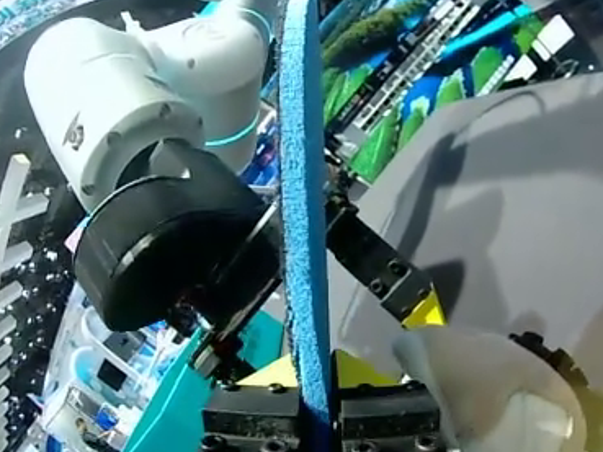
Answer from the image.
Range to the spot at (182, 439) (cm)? 34 centimetres
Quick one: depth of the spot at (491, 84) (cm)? 197 centimetres
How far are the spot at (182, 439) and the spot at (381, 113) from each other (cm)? 221 centimetres
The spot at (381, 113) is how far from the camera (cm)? 219 centimetres
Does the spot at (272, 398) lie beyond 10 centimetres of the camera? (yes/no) no
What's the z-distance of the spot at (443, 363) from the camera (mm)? 88 millimetres
